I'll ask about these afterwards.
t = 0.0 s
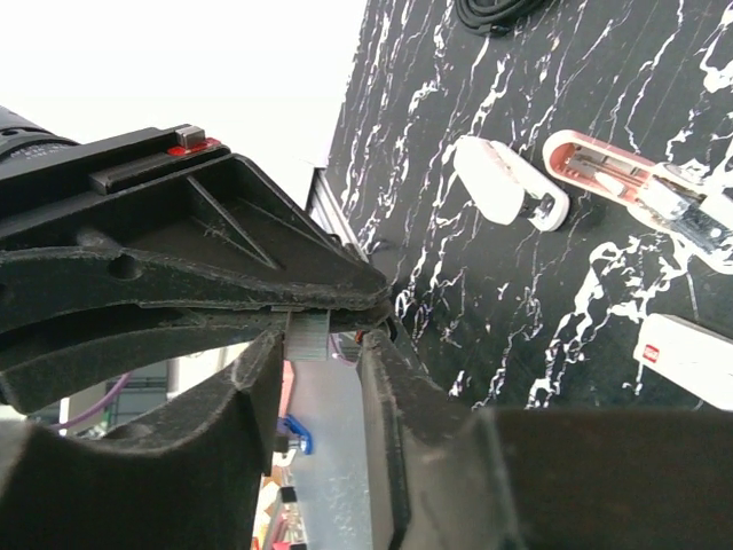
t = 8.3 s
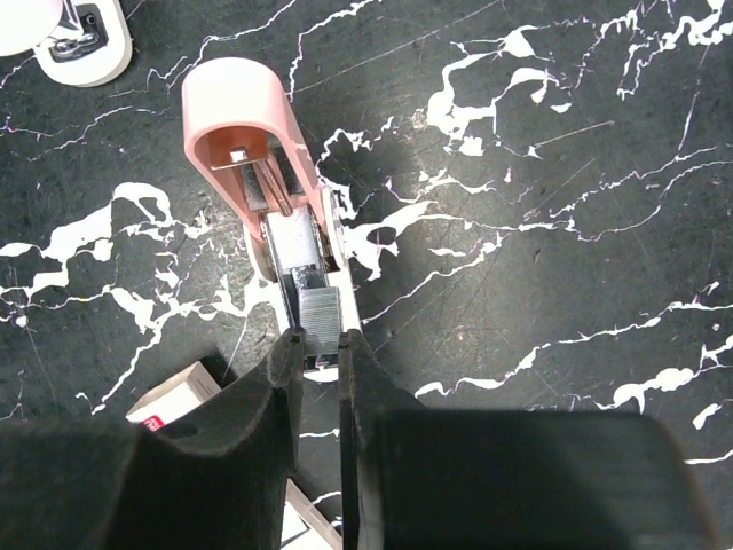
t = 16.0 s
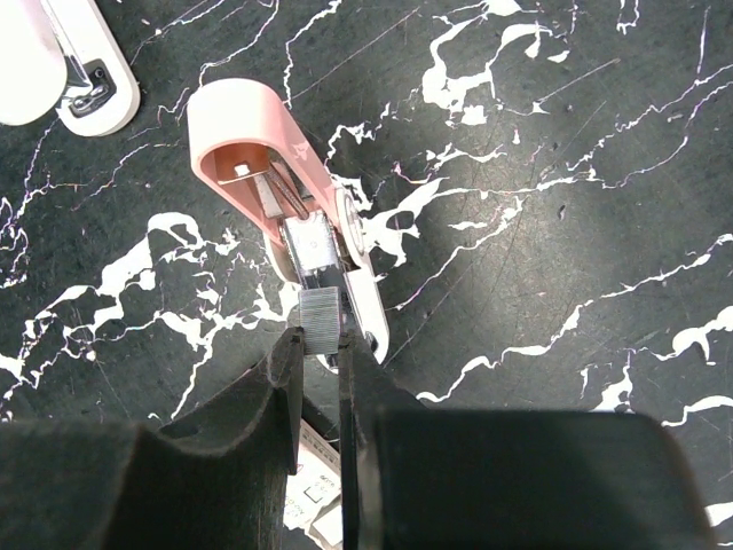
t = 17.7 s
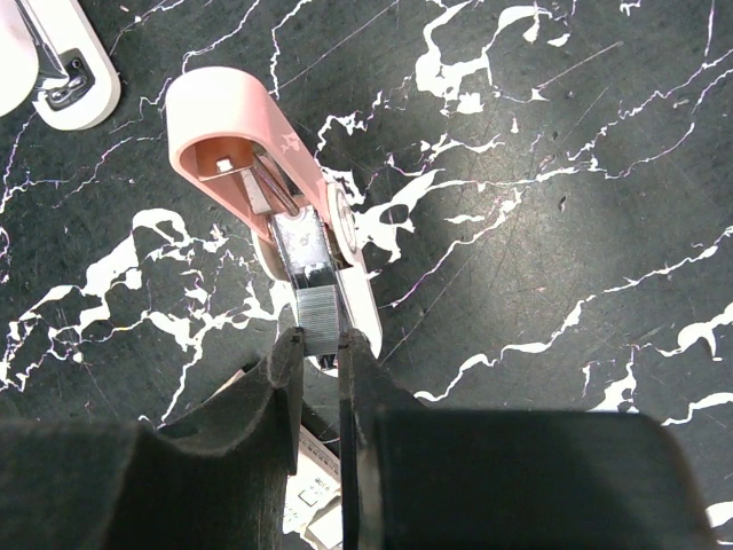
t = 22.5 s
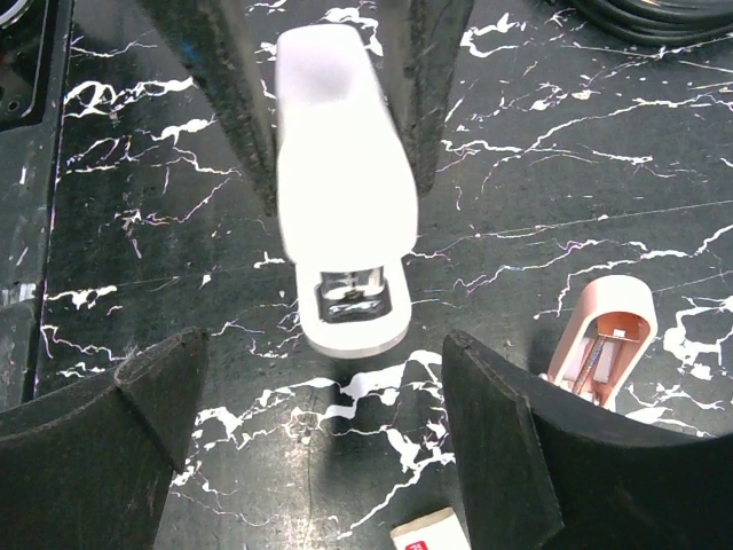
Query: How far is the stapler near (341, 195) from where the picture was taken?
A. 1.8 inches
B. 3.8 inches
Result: B
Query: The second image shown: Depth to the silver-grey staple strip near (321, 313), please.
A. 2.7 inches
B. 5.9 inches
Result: B
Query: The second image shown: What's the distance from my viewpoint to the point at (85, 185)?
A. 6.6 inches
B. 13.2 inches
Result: A
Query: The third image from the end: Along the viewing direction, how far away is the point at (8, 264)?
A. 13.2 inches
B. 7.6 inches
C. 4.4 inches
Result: B
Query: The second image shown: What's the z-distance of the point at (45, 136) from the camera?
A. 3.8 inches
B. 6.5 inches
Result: B
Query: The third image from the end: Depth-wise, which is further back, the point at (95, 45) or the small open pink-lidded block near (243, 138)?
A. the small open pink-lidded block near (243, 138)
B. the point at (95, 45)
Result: B
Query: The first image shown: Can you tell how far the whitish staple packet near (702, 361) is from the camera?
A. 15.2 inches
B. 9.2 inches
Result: B
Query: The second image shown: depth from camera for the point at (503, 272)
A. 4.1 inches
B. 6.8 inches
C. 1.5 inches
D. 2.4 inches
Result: B
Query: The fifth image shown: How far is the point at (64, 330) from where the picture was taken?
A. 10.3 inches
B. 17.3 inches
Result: A
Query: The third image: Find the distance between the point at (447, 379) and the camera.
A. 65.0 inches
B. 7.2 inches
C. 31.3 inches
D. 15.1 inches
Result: B
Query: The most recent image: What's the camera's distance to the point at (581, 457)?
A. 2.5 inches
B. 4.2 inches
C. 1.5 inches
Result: A
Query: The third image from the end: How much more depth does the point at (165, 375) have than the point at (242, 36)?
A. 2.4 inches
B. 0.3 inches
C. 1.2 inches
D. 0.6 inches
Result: C
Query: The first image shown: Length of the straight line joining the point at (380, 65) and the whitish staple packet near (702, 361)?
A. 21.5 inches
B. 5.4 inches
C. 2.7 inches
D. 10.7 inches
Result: A
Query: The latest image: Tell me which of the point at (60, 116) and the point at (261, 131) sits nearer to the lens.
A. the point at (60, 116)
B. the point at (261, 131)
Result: B
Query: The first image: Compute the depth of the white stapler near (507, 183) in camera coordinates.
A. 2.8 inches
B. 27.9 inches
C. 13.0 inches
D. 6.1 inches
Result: C
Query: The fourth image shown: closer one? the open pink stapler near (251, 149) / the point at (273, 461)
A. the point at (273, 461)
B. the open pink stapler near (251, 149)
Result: A
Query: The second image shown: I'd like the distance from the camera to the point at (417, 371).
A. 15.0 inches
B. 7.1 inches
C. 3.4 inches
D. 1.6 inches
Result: B
